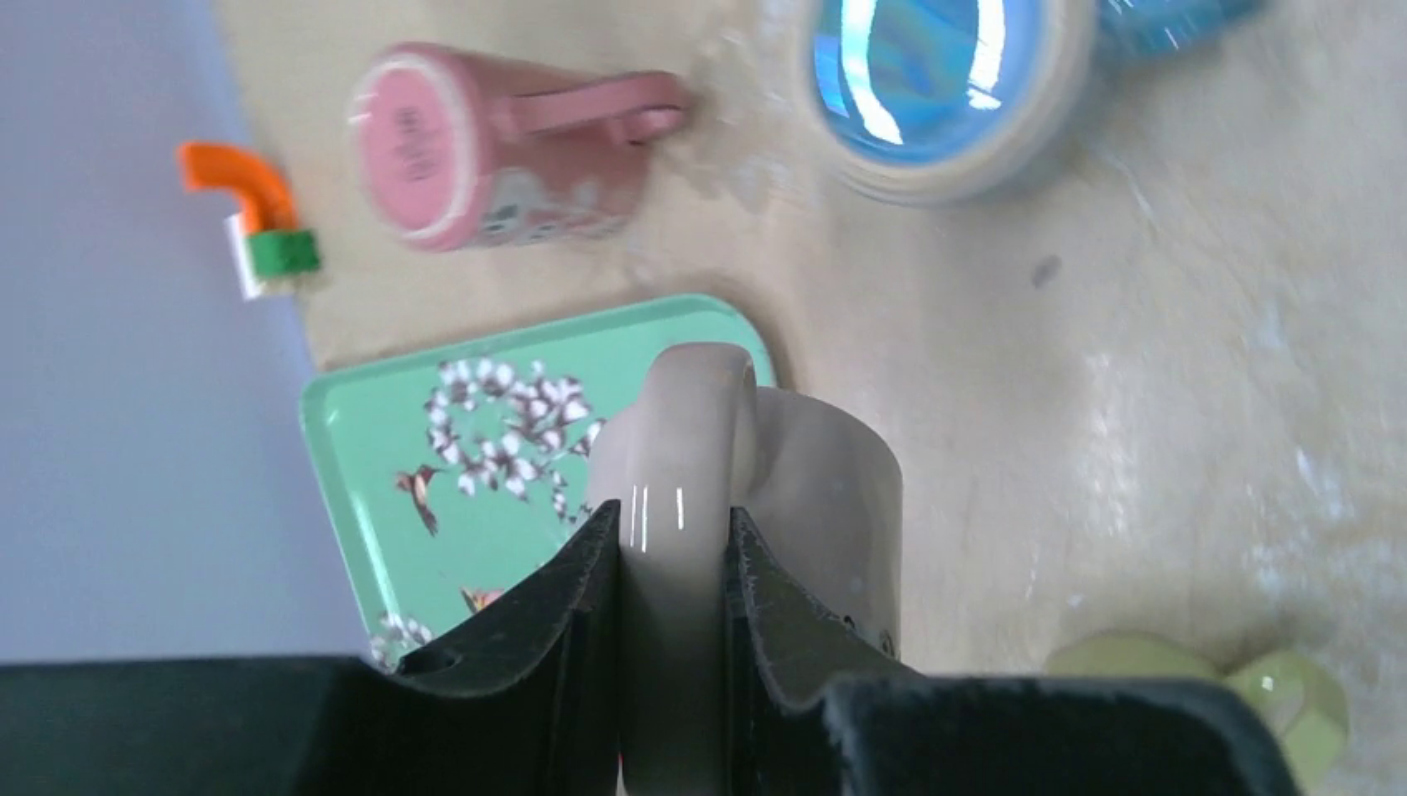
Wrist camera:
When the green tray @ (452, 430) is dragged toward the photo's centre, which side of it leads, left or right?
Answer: Right.
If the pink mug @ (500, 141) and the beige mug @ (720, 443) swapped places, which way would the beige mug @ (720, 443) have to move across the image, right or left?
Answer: Left.
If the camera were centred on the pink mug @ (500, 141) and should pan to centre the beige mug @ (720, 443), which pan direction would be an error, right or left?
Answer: Left.
